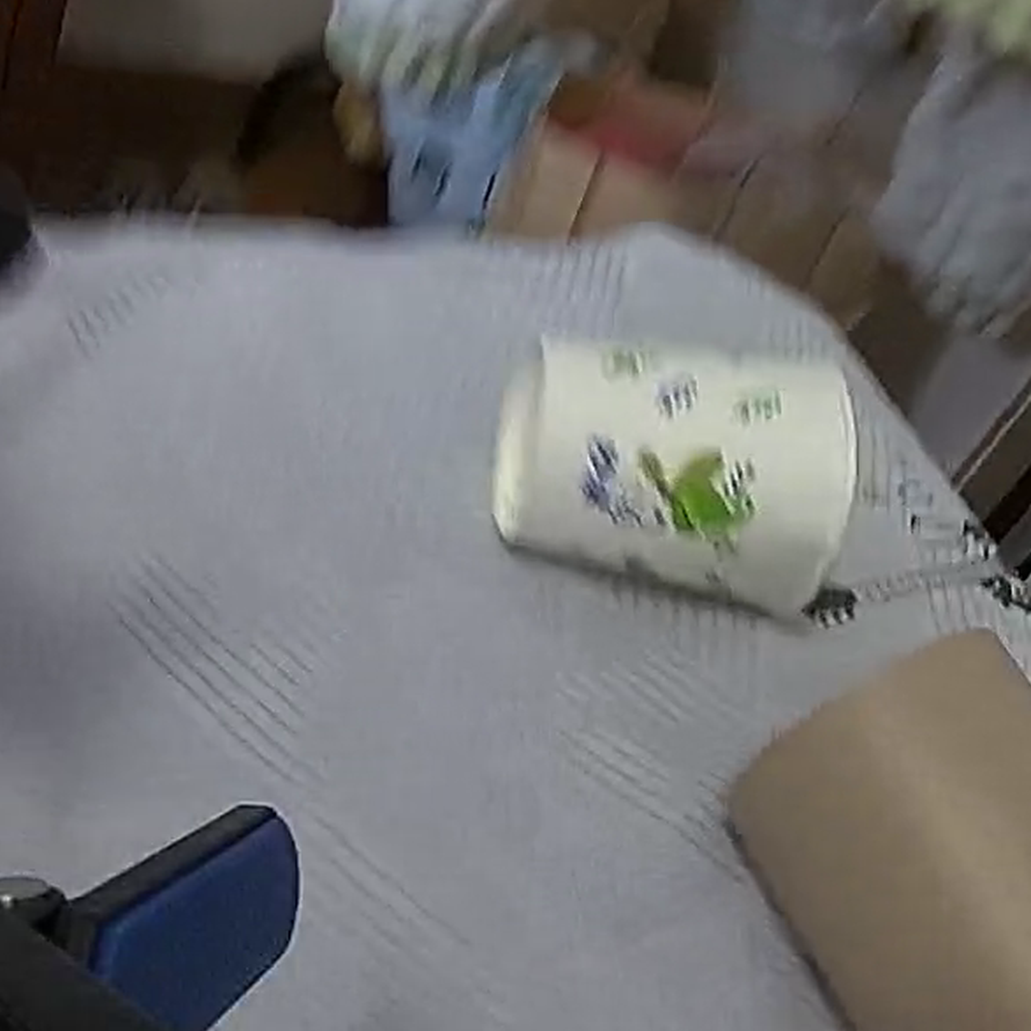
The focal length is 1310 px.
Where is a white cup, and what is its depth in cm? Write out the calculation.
Pixel: (681, 488)
Edges: (661, 587), (696, 347)
Span in the image = sqrt((696 - 661)^2 + (587 - 347)^2) = 243 px
Physical span ≈ 6.2 cm
Distance = focal length * physical span / span in the image = 1310 * 6.2 / 243 = 33.4 cm
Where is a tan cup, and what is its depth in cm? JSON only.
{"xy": [972, 905], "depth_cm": 25.2}
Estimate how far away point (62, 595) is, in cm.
26.7
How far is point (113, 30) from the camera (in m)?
1.297
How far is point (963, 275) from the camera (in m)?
1.024
